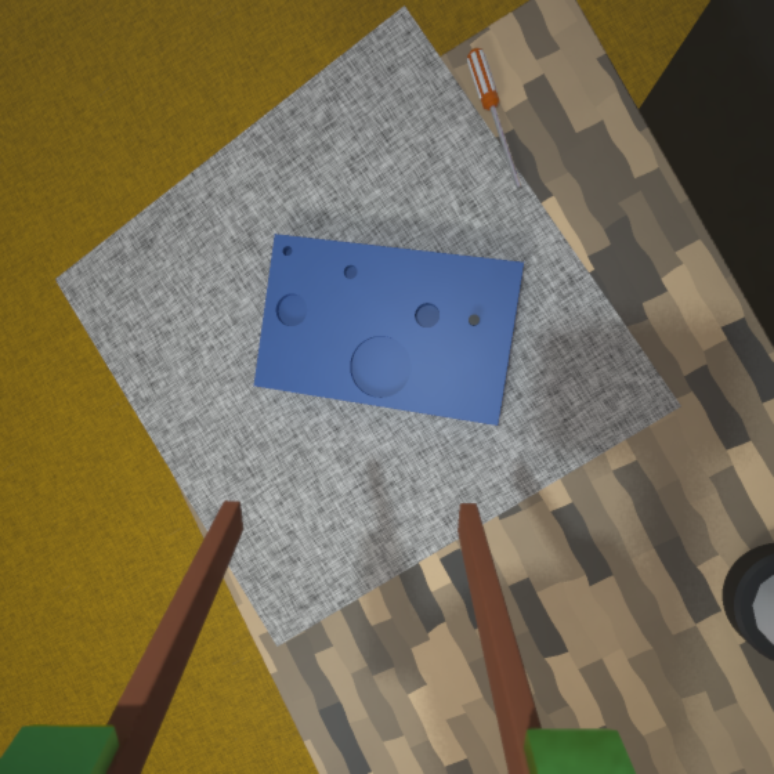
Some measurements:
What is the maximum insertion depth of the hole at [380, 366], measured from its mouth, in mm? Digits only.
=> 6
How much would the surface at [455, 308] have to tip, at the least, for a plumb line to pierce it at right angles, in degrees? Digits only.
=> 0
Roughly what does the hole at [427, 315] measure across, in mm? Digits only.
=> 21
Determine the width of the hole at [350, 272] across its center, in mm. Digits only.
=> 12
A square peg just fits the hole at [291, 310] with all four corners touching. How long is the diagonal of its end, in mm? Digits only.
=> 28
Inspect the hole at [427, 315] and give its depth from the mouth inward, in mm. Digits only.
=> 14
